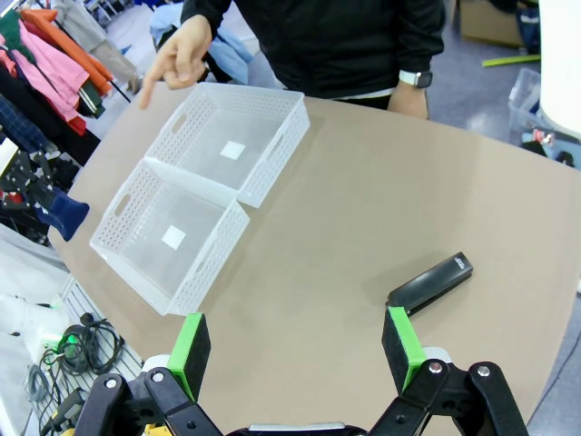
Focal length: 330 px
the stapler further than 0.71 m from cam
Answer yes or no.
No.
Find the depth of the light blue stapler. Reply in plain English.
I can't answer that: there isn't a light blue stapler in the photo.
